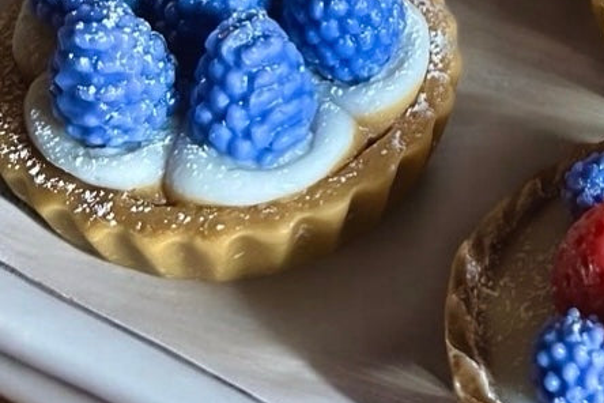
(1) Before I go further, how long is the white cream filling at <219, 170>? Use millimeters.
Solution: 59 millimeters.
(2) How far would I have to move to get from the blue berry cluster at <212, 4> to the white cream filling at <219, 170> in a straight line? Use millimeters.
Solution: 28 millimeters.
